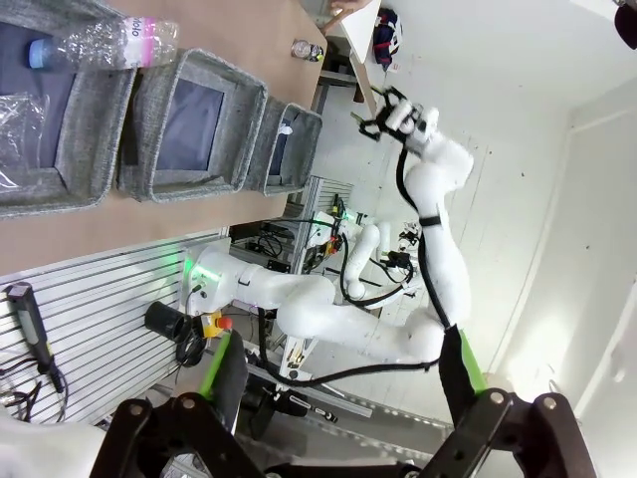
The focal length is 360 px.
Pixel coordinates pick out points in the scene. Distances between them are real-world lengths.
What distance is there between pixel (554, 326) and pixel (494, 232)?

1.22 m

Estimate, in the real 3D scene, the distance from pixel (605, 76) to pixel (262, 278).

2.64 m

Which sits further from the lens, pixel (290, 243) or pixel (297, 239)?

Pixel (290, 243)

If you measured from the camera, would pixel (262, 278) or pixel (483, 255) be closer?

Pixel (262, 278)

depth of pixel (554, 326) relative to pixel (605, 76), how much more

0.66 m

